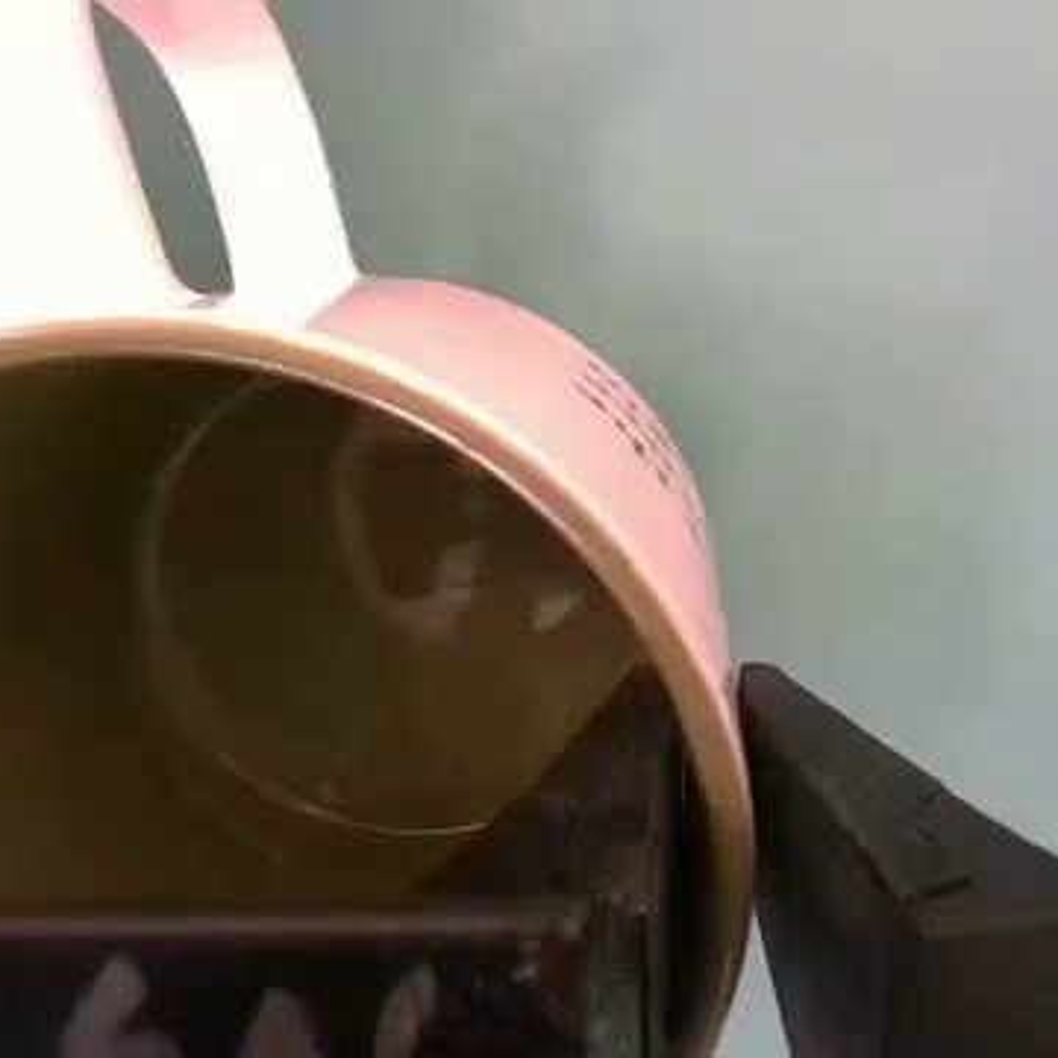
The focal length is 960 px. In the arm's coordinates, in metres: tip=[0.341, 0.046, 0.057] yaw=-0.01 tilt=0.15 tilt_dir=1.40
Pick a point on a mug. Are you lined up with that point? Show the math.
Mug: at (183, 577)
Where the gripper would land: (667, 573)
Error right in the image ~ -0.073 m
Error up in the image ~ 0.008 m
Image right, in the arm's axes = (cos(yaw), sin(yaw)) = (cos(-0.01), sin(-0.01)) = (1.000, -0.010)
Image up, in the arm's axes = (-sin(yaw), cos(yaw)) = (0.010, 1.000)
Move = error right * image right + error up * image up = -0.073 * (1.000, -0.010) + 0.008 * (0.010, 1.000) = (-0.073, 0.009) m
Goal = tip + move = (0.341, 0.046) + (-0.073, 0.009) = (0.268, 0.055) m
Length of the move = sqrt((-0.073)**2 + 0.009**2) = 0.074 m
Lined up (within 0.02 m)? 0.074 >= 0.02, so no
